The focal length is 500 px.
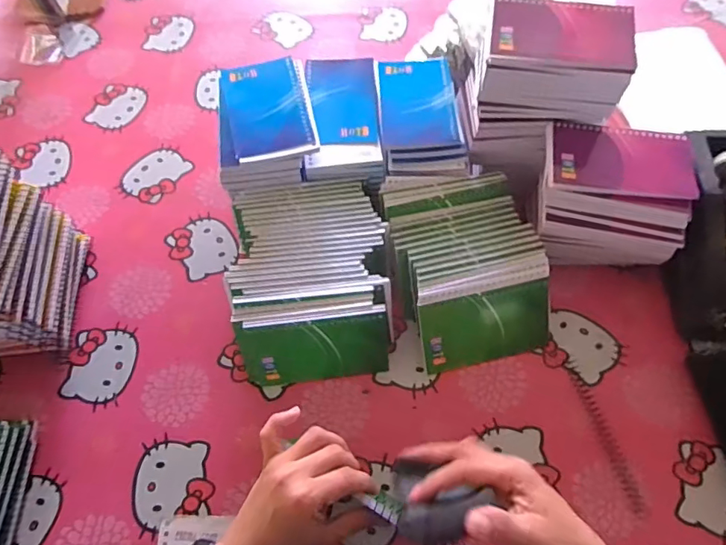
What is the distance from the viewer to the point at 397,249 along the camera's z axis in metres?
0.51

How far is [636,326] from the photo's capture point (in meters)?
0.52

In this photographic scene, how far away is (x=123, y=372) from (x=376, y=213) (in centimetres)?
30.9

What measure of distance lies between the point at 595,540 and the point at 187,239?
499 millimetres

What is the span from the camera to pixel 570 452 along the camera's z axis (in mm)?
461

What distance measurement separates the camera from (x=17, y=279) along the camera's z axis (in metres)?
0.46

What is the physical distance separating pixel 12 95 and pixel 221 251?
41.5 centimetres

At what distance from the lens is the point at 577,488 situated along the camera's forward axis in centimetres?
44.9

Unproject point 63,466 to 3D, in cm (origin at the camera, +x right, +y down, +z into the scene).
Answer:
(-28.6, 18.5, 47.1)

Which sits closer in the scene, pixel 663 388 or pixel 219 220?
pixel 663 388

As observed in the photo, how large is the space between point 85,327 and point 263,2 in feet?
1.87

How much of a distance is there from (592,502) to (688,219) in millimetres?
279

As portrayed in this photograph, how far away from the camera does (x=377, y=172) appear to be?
1.735ft

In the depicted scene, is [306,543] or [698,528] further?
[698,528]

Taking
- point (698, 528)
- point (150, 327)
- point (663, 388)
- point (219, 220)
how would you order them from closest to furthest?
point (698, 528) → point (663, 388) → point (150, 327) → point (219, 220)

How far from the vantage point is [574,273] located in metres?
0.55

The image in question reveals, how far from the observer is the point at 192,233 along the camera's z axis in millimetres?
594

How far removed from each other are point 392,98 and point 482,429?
362 mm

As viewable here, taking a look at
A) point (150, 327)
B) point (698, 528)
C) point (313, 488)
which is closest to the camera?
point (313, 488)

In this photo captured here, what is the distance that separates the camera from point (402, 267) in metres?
0.51

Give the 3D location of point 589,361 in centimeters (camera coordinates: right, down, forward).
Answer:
(22.9, 9.1, 50.2)

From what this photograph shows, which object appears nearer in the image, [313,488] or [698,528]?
[313,488]

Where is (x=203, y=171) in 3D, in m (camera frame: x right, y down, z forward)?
(-0.200, -0.126, 0.638)
